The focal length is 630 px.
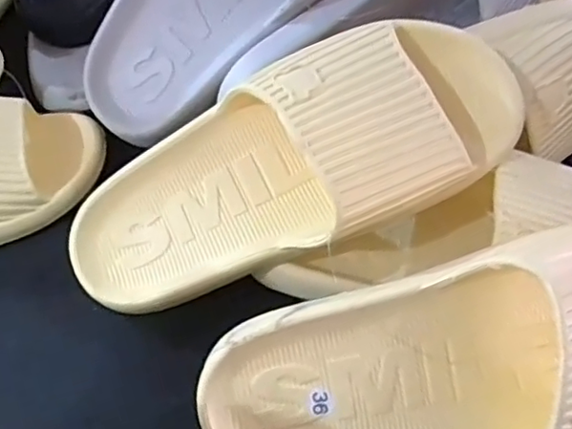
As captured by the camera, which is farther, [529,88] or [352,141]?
[529,88]

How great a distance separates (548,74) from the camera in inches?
13.88

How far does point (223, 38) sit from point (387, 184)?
0.164 meters

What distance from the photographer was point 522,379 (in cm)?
29.0

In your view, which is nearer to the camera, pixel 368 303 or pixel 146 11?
pixel 368 303

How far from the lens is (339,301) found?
0.286m

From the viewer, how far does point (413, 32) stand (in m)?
0.339

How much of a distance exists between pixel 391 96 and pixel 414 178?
0.134 feet

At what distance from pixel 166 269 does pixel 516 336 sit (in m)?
0.181

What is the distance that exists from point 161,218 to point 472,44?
19.2 cm

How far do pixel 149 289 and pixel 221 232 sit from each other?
5.0 centimetres

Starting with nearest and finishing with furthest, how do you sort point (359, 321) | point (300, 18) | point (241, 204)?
1. point (359, 321)
2. point (241, 204)
3. point (300, 18)

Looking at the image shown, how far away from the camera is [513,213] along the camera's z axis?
0.322 m

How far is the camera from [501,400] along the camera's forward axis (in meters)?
0.290

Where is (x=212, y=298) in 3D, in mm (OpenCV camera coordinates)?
(-42, 48, 357)

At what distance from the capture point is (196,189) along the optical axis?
348 mm

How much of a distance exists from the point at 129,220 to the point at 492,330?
0.199m

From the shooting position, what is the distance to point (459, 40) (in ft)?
1.092

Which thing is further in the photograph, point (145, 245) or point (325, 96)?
point (145, 245)

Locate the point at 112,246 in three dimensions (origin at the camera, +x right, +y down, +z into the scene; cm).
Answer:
(-9.8, 1.8, 34.9)

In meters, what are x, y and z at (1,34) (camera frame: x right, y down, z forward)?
(-0.262, -0.166, 0.571)

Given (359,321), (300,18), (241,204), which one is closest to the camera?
(359,321)

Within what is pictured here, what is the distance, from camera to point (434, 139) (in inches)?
11.93
